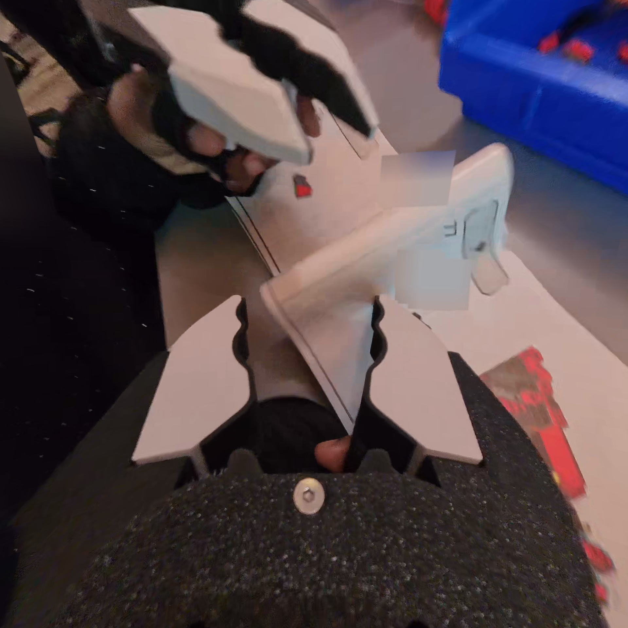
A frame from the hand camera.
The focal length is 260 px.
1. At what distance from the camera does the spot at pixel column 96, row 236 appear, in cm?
Approx. 22.7 centimetres
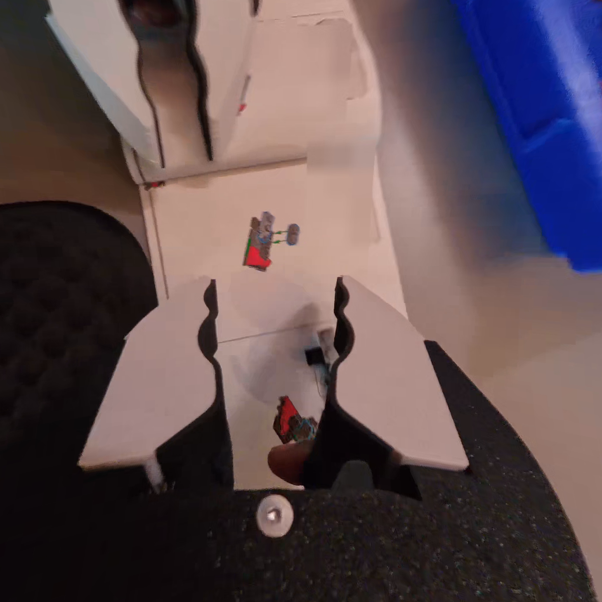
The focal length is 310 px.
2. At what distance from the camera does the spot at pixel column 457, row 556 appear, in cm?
Approx. 4.7 centimetres
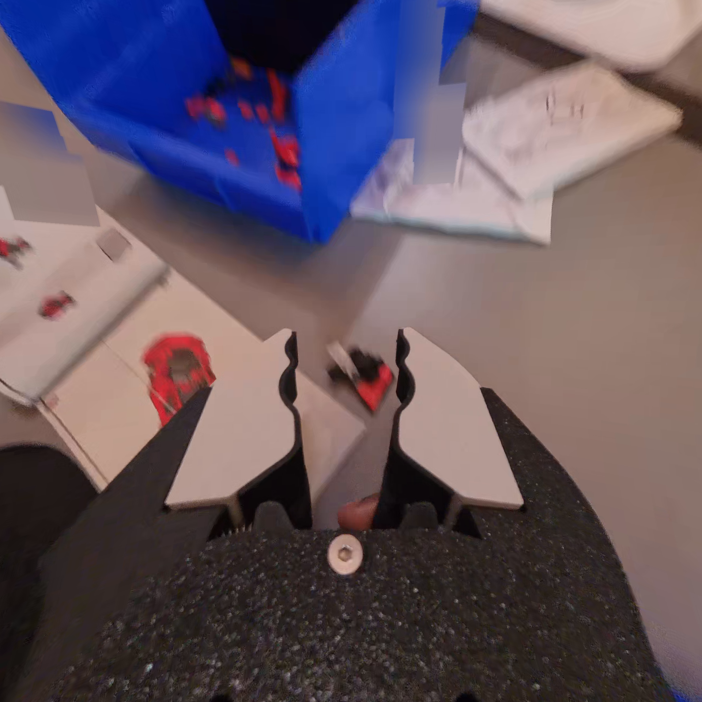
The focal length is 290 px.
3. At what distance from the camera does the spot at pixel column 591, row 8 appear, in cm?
Approx. 25.3 centimetres
